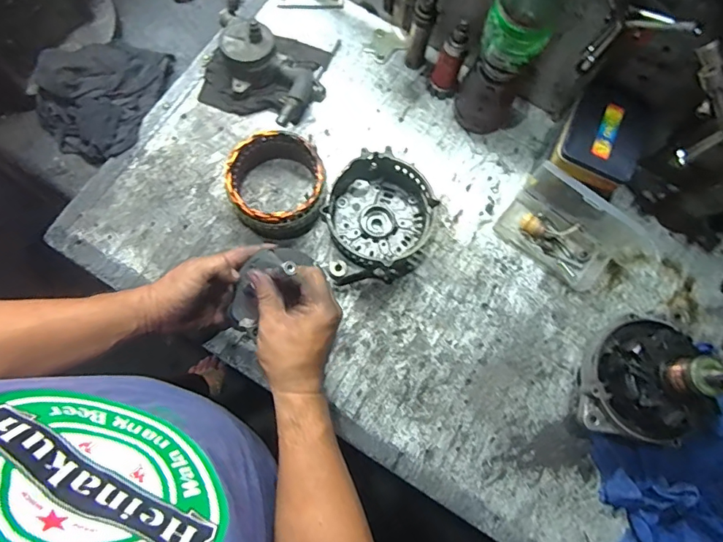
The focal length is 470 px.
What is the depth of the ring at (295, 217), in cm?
64.1
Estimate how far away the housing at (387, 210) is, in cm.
63.6
